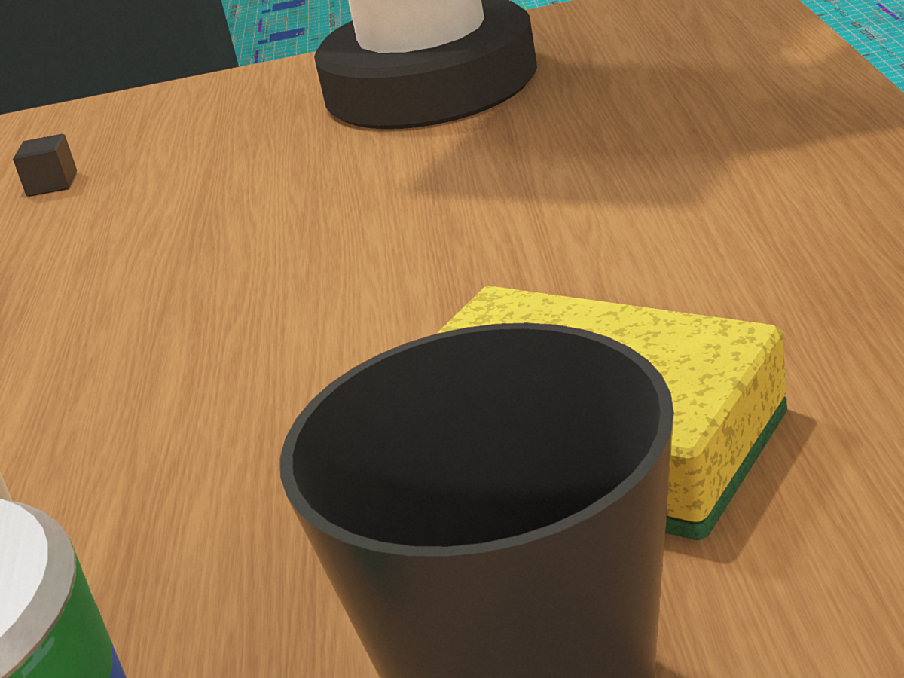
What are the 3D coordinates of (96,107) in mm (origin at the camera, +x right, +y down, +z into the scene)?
(-224, -146, 856)

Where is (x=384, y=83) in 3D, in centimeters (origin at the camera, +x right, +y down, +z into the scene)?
(-3.6, -13.5, 71.6)

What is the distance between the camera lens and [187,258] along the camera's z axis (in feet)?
2.092

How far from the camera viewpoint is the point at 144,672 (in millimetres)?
396

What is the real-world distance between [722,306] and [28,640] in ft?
1.080

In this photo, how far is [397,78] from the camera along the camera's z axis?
71.2 centimetres

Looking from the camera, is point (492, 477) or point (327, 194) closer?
point (492, 477)

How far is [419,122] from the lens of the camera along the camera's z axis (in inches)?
28.49

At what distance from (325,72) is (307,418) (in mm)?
446

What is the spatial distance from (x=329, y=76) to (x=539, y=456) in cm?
42.5

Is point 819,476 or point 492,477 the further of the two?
point 819,476

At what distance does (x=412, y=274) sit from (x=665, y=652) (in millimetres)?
255

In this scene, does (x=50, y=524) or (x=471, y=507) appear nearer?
(x=50, y=524)

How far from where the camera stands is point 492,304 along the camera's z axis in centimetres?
47.9

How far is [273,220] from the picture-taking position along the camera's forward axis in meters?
0.658

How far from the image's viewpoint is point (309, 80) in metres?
0.828

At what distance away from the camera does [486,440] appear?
36.2 cm
